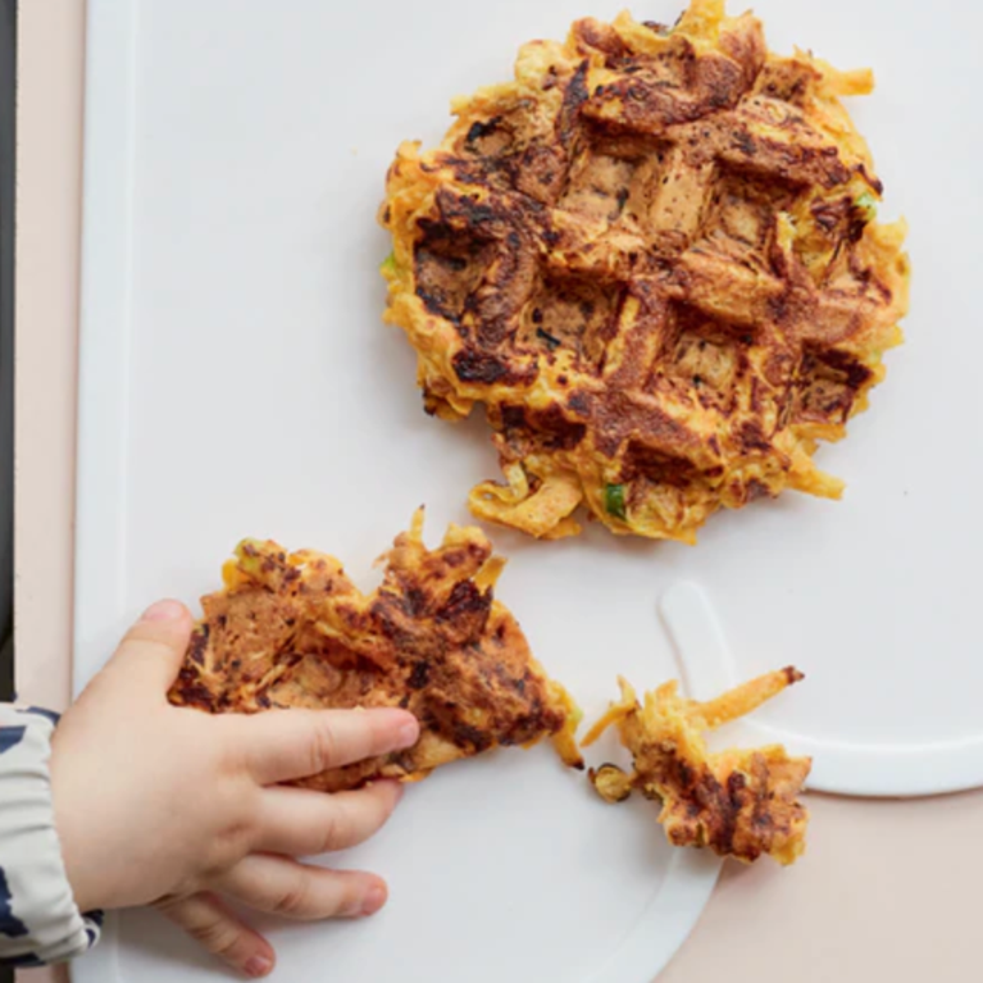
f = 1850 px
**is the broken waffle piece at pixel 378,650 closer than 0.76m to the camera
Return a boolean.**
true

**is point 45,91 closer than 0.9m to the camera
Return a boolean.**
true

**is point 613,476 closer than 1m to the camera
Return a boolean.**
true

